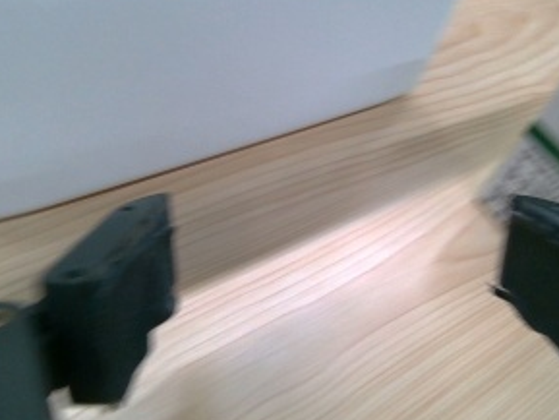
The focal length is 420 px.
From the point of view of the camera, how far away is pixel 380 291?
15.2cm

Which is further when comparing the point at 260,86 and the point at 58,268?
the point at 260,86

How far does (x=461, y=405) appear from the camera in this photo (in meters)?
0.131

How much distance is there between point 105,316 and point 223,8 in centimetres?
10.1

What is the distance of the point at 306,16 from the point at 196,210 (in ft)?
0.270

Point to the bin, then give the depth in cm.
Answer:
(155, 74), 13.6 cm

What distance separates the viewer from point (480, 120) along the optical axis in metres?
0.216

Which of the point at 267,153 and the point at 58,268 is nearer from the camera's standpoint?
the point at 58,268

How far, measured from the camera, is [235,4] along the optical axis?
0.427 ft

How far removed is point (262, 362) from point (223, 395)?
15mm

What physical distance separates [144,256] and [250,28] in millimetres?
93

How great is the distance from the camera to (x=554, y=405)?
0.435ft

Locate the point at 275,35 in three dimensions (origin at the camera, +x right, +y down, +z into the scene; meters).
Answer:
(-0.001, -0.061, 0.147)

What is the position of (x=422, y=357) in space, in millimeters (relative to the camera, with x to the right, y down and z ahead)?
(48, 49, 139)

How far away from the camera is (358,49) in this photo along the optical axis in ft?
0.568

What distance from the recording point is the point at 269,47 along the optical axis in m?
0.150

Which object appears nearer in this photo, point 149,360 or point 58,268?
point 58,268

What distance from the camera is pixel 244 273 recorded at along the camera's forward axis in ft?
0.498
